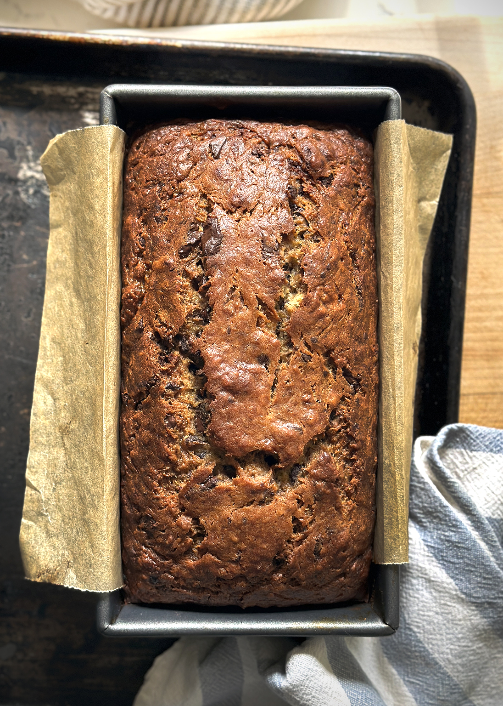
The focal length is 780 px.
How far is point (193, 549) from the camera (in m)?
0.332
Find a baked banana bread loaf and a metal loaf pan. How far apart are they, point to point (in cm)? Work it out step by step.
Baked banana bread loaf: pixel (247, 363), depth ≈ 32.2 cm
Metal loaf pan: pixel (254, 105), depth ≈ 34.3 cm
Offset across the image ≈ 11.3 cm
Depth offset = 34.3 − 32.2 = 2.1 cm
Total distance = √(offset across the image² + depth offset²) = √(11.3² + 2.1²) = 11.5 cm
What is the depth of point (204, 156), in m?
0.334
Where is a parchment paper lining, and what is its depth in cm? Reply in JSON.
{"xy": [94, 350], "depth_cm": 34.4}
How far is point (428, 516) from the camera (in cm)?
37.8
